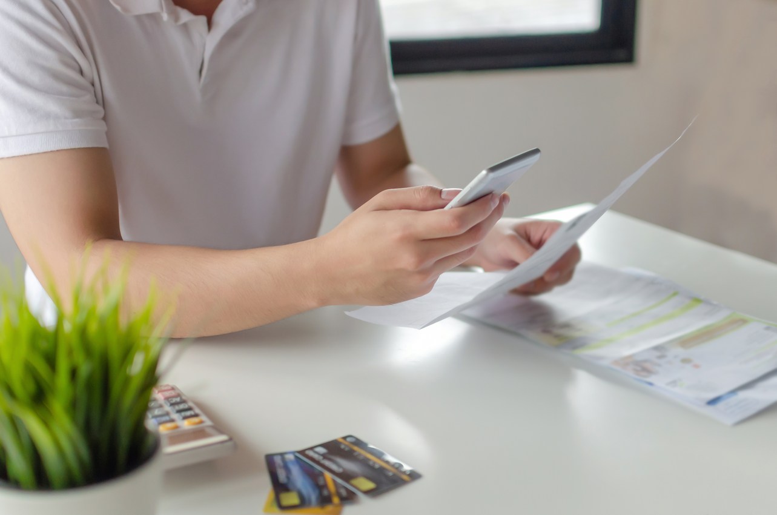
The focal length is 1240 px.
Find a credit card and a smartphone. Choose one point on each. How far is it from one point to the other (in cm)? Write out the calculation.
Credit card: pixel (359, 465), depth: about 82.2 cm
Smartphone: pixel (496, 178), depth: about 84.2 cm
Offset across the image: about 21.3 cm
Depth offset = 84.2 - 82.2 = 2.0 cm
Total distance = sqrt(offset across the image^2 + depth offset^2) = sqrt(21.3^2 + 2.0^2) = 21.4 cm
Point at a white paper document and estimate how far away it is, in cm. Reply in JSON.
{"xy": [494, 282], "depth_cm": 100.1}
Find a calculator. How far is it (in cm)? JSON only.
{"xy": [184, 429], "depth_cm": 82.8}
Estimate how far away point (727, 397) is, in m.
0.919
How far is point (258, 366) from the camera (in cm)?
97.6
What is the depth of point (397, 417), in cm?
89.1
